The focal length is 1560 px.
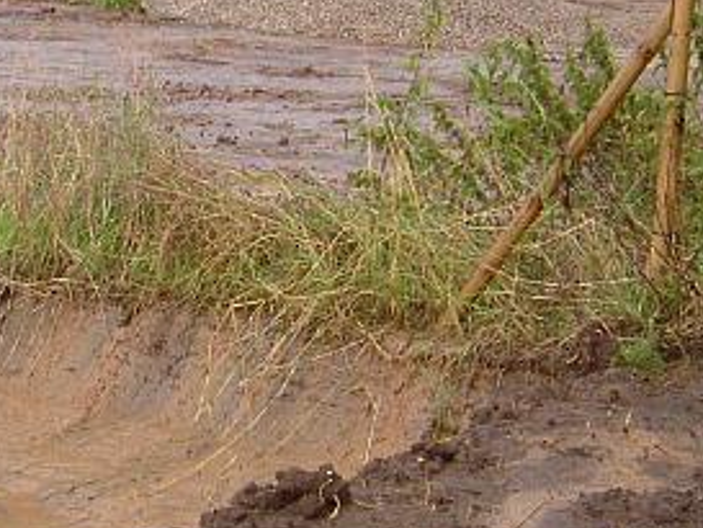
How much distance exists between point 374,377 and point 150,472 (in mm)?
852

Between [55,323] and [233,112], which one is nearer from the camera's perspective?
[55,323]

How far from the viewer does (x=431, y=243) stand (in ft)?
18.1

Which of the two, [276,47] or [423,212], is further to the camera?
[276,47]

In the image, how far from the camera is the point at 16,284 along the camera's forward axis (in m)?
6.15

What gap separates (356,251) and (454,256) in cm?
35

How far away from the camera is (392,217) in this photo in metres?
5.63

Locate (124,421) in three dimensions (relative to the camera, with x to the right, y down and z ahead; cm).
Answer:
(-85, 59, 577)

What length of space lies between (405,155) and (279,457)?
1.30 m

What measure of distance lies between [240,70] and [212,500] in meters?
9.78

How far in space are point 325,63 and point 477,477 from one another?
37.7ft

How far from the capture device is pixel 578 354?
524 centimetres

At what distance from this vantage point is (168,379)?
5.80 meters

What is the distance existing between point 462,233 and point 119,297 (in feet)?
4.50

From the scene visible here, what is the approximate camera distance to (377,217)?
18.6 feet

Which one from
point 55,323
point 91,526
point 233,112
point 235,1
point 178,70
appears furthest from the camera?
point 235,1

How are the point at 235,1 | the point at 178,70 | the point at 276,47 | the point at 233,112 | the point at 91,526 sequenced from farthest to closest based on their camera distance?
the point at 235,1 → the point at 276,47 → the point at 178,70 → the point at 233,112 → the point at 91,526

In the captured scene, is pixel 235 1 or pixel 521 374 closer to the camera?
pixel 521 374

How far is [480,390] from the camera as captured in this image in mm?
5256

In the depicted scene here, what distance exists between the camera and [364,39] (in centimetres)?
1907

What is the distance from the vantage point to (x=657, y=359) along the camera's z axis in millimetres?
5134

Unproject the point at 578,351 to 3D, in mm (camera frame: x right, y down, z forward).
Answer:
(742, 291, 5254)

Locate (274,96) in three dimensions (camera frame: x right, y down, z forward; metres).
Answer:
(-0.62, -1.34, 12.48)
